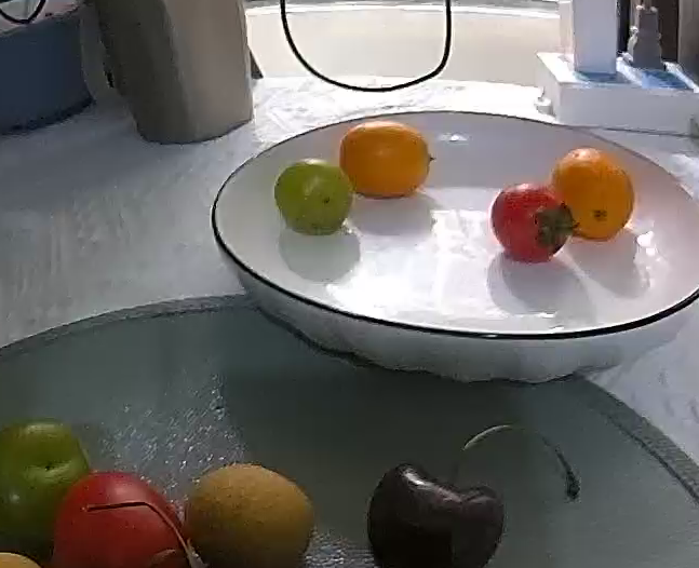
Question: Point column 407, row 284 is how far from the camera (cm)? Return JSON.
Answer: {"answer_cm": 22.7}

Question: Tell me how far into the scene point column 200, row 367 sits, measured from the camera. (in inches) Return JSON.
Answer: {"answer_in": 8.1}

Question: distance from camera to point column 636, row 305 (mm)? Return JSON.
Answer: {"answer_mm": 209}

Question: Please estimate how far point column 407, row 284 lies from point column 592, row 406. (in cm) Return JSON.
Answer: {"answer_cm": 7.5}

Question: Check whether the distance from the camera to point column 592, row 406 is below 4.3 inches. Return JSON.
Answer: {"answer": false}

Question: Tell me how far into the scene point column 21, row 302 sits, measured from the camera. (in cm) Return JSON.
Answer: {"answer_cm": 24.9}

